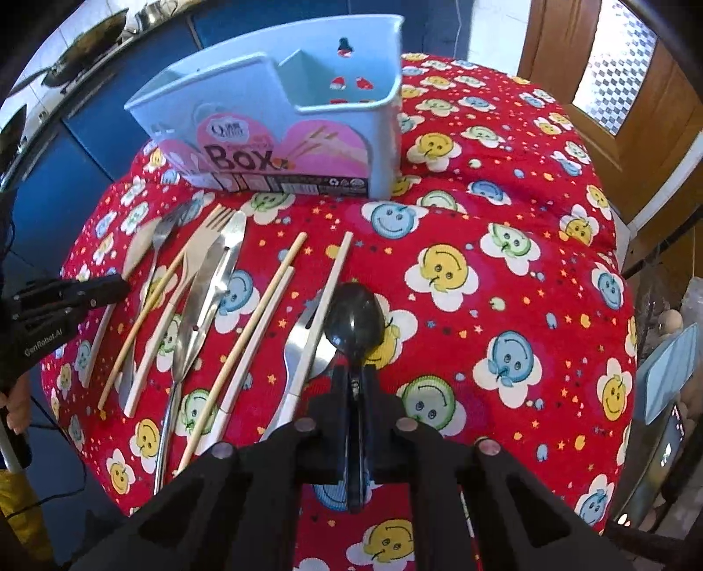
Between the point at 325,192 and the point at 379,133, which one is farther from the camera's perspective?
the point at 325,192

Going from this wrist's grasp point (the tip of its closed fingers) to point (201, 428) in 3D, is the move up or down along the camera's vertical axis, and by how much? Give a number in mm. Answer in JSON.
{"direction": "down", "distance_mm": 32}

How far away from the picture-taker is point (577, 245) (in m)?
0.141

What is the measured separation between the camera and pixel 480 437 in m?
0.107

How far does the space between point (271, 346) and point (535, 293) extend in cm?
15.0

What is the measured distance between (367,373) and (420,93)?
27.5 cm

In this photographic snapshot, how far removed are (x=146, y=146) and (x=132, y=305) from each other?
26.3cm

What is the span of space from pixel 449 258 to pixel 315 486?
13.9 centimetres

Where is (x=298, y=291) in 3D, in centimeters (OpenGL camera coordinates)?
(-3.0, 0.7, -14.5)

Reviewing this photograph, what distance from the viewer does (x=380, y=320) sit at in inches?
5.11

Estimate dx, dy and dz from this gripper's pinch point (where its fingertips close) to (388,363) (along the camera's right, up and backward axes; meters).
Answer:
(0.016, 0.009, 0.004)

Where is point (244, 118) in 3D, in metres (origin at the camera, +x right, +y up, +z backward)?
(-0.058, 0.101, -0.112)

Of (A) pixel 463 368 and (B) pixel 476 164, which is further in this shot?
(B) pixel 476 164

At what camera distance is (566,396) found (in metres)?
0.107

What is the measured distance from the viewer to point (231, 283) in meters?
0.152

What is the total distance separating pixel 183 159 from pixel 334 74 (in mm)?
126

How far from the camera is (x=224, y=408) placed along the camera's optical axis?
4.83 inches

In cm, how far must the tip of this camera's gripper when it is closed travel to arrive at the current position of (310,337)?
3.0

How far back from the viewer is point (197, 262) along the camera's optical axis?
15.4 centimetres

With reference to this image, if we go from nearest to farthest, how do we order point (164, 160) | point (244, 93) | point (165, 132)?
point (244, 93) → point (165, 132) → point (164, 160)

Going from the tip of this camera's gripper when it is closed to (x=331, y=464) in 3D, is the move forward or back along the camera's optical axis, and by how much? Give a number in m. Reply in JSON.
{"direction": "back", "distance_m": 0.067}

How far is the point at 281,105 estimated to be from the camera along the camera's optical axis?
102 millimetres

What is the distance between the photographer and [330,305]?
13.4 centimetres

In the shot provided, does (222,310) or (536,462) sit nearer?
(536,462)

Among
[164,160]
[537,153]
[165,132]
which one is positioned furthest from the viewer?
[164,160]

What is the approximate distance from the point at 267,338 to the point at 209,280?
5.6cm

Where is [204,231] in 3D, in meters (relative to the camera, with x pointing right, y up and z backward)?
(-0.101, 0.051, -0.161)
